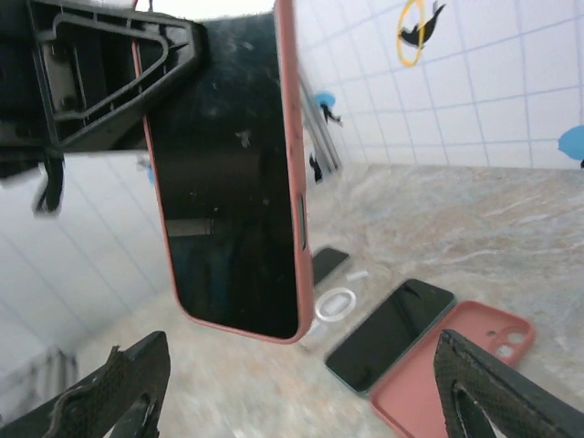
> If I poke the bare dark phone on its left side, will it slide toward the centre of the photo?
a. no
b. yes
a. no
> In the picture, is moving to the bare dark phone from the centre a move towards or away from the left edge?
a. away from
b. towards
a. away from
